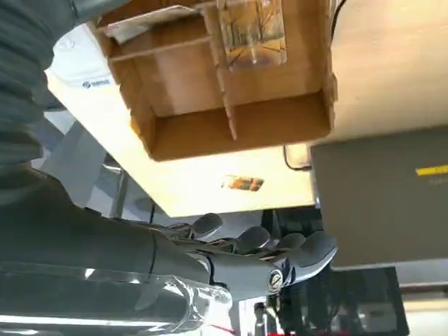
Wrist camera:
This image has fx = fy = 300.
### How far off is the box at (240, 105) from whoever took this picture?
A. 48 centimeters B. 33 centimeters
B

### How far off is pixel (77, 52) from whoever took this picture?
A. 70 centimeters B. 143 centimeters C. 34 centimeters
C

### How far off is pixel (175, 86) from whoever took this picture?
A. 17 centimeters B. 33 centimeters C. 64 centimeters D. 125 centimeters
B

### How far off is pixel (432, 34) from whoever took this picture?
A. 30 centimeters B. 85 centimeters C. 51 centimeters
A

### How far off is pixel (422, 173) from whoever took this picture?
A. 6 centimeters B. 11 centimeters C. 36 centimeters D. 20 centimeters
C

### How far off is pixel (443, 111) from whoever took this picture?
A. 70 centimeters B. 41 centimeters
B

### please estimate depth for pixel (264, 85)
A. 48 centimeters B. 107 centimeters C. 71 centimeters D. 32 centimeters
D

